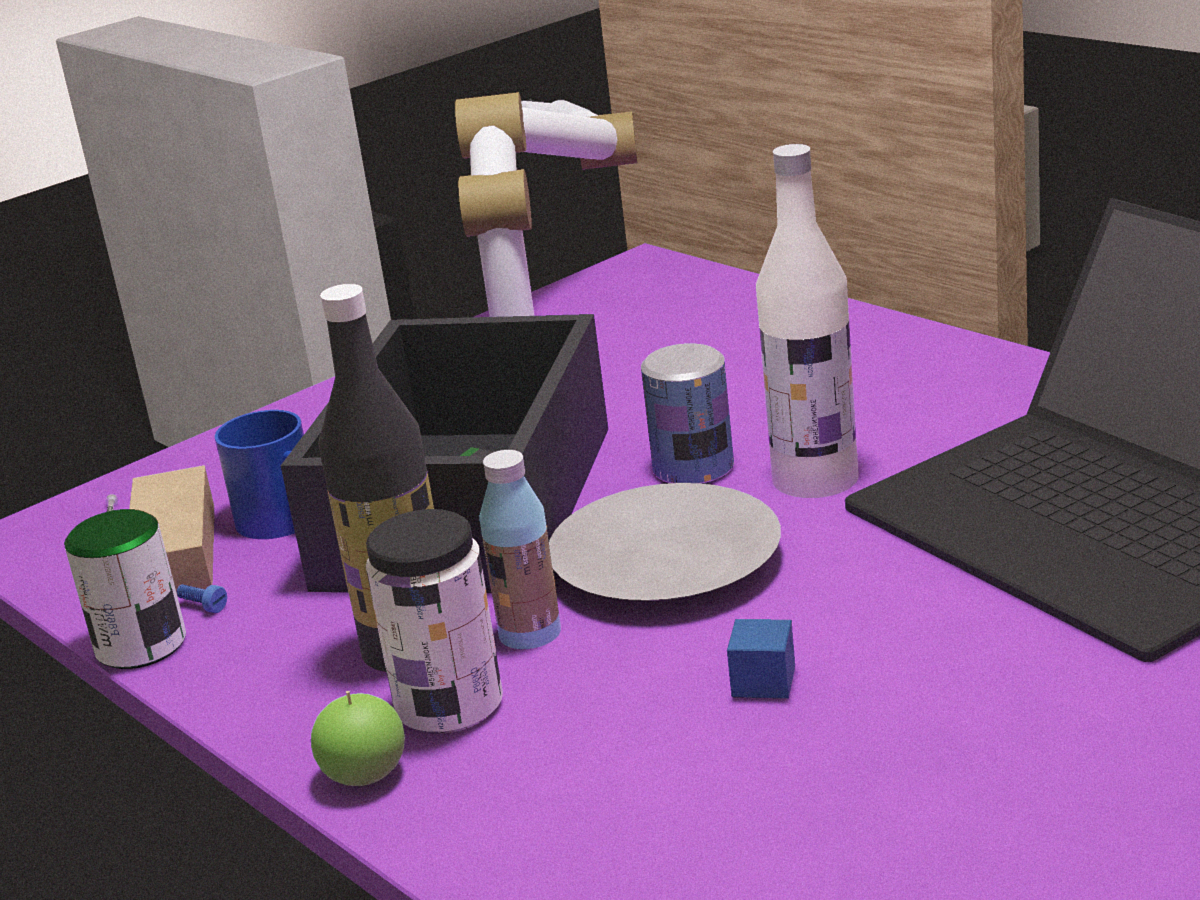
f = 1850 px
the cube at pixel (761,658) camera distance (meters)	1.32
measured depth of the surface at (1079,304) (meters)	1.65
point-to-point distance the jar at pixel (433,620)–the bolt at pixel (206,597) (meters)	0.31
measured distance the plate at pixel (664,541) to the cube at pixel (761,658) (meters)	0.25
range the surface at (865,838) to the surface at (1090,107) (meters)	4.75
